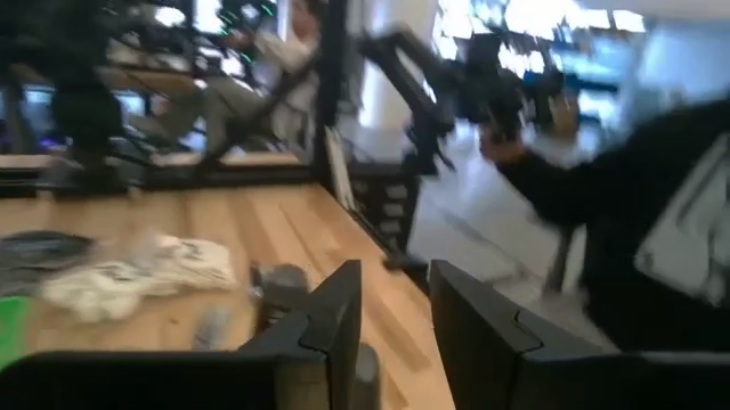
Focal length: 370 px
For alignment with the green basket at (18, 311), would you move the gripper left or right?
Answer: left
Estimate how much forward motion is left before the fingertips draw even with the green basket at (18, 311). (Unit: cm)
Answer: ~12.2 centimetres
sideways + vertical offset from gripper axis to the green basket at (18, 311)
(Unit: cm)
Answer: 25.8 centimetres left, 10.2 centimetres down
